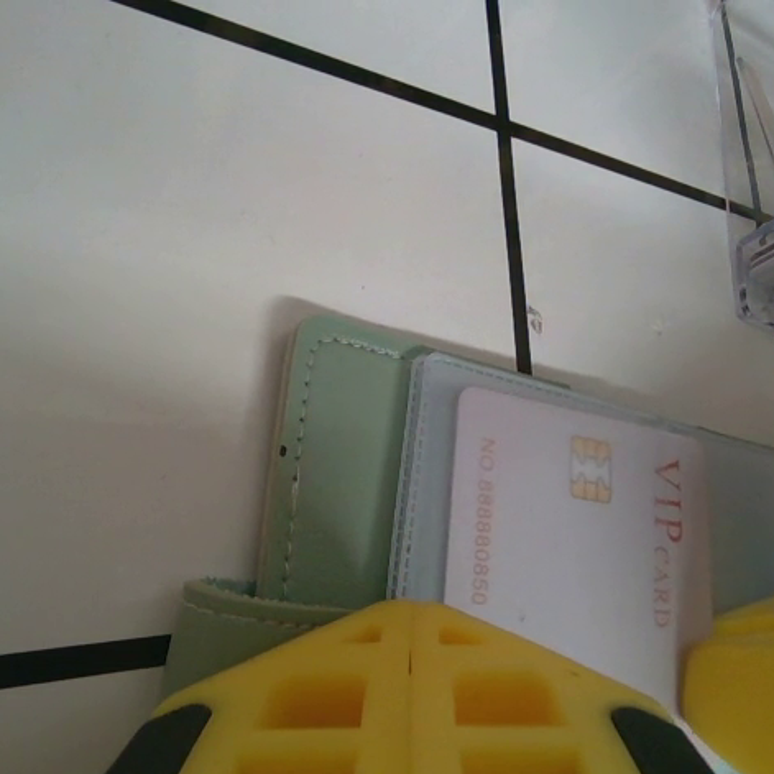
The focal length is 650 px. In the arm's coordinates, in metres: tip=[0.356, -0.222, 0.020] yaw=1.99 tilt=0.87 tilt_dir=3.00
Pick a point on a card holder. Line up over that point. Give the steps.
Card holder: at (339, 477)
Going straight down, the gripper lands at: (368, 627)
Offset right in the picture ≈ -0.009 m
Offset up in the picture ≈ 0.022 m
Picture right, in the arm's axes = (cos(yaw), sin(yaw)) = (cos(1.99), sin(1.99)) = (-0.407, 0.913)
Picture up, in the arm's axes = (-sin(yaw), cos(yaw)) = (-0.913, -0.407)
Move = offset right × picture right + offset up × picture up = -0.009 × (-0.407, 0.913) + 0.022 × (-0.913, -0.407) = (-0.016, -0.017) m
Target = tip + move = (0.356, -0.222) + (-0.016, -0.017) = (0.340, -0.239) m
Distance to move = √((-0.016)² + (-0.017)²) = 0.023 m
Already lined up (within 0.02 m)? 0.023 ≥ 0.02, so no
